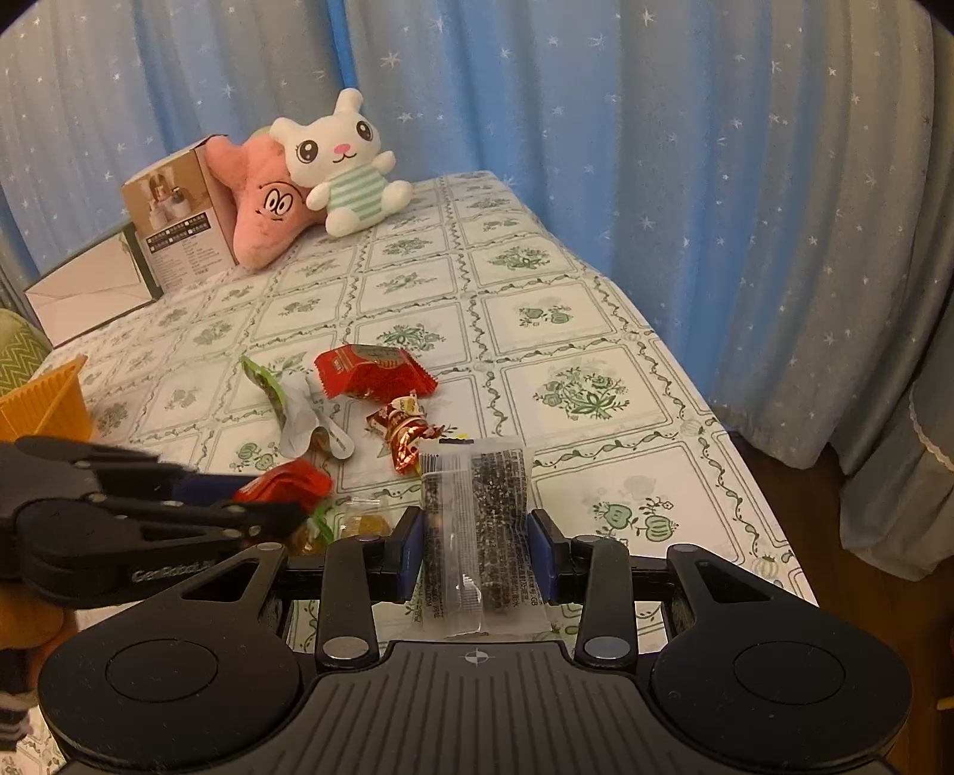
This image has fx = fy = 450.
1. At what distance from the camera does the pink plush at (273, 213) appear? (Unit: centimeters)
47.6
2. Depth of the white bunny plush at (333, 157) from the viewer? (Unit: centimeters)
43.6
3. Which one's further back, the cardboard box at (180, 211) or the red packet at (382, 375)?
cardboard box
